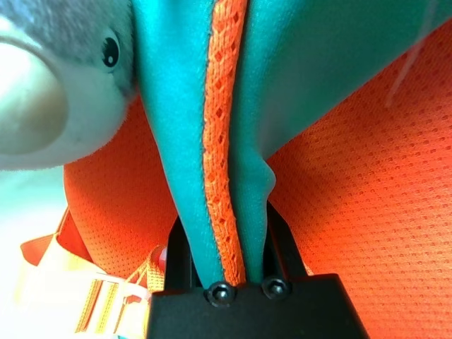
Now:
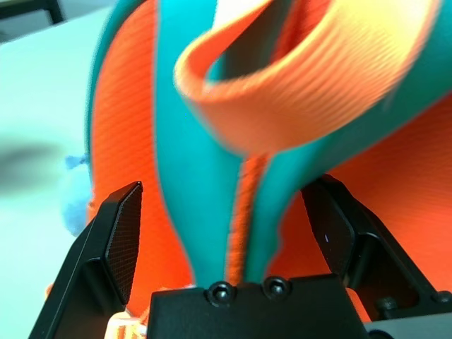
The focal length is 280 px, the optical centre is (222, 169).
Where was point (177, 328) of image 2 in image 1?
on the gripper
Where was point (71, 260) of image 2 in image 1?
on the gripper
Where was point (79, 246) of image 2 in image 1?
on the gripper
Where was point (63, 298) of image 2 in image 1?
on the gripper
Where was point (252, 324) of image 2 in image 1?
on the gripper
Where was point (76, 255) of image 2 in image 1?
on the gripper
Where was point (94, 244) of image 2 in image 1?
on the gripper
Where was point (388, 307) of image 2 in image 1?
on the gripper
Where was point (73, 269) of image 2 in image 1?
on the gripper
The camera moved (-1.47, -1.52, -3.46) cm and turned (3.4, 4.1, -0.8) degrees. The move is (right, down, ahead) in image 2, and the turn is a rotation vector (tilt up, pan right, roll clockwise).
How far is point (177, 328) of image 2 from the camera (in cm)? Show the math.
Same point in image 1: it moves with the camera, so can't triangulate
Depth by eye ≈ 5.9 cm
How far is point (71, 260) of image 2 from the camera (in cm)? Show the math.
Same point in image 1: it moves with the camera, so can't triangulate
Depth by eye ≈ 8.1 cm
